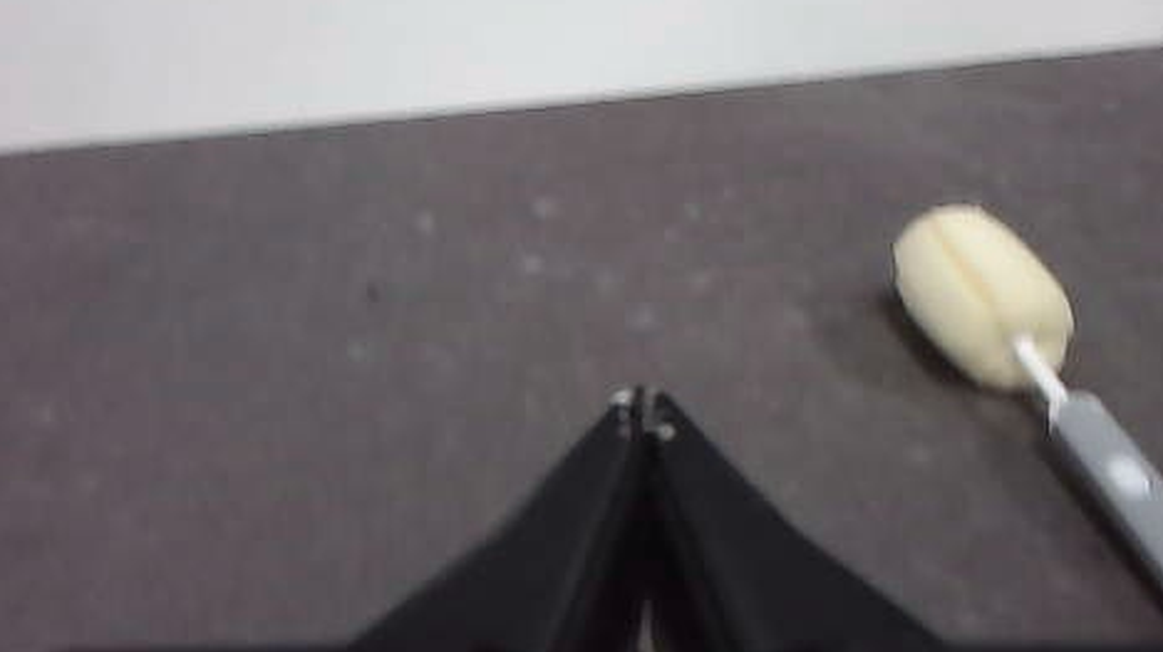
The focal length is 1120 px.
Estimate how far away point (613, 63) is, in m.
0.773
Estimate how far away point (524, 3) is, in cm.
74.5
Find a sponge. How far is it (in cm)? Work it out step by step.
Position in the image: (975, 288)
Endpoints: (936, 341), (1030, 254)
Apparent size = sqrt((1030 - 936)^2 + (341 - 254)^2) = 128 px
Actual size: about 4.9 cm
Depth = focal length * actual size / apparent size = 1120 * 4.9 / 128 = 42.9 cm
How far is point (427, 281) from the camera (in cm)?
53.5
